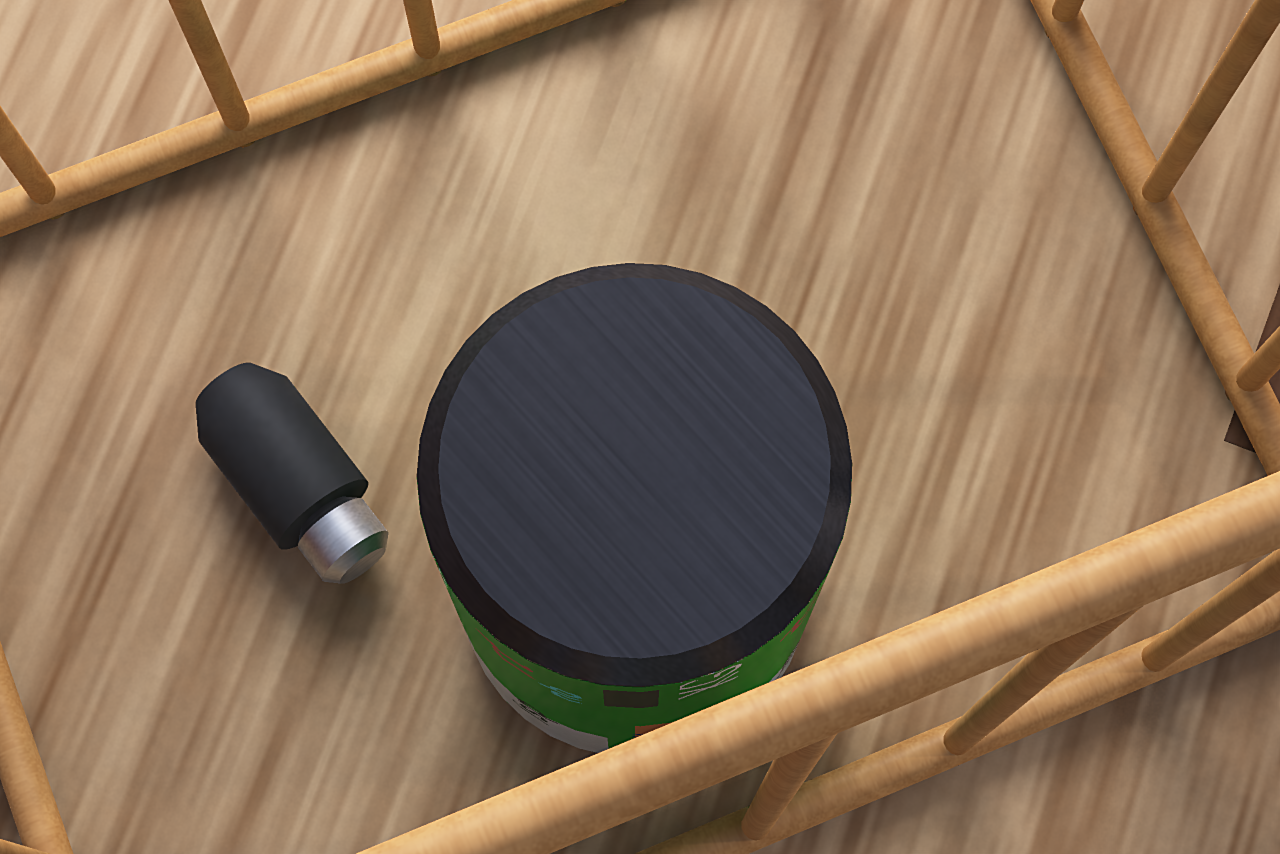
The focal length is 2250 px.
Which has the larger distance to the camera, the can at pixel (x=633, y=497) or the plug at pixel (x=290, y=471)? The plug
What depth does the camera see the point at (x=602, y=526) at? ~37.6 cm
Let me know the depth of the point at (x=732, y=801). ~47.3 cm
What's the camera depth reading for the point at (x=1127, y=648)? ~47.4 cm
